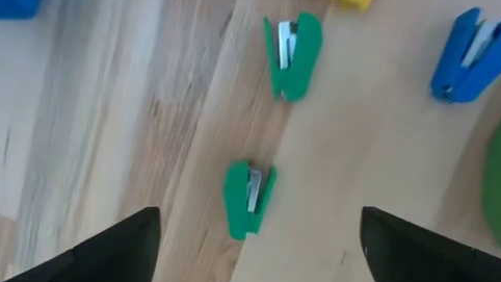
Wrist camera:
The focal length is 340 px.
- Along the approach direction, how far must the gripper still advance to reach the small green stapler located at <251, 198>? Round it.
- 2 in
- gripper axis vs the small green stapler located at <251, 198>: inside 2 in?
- yes
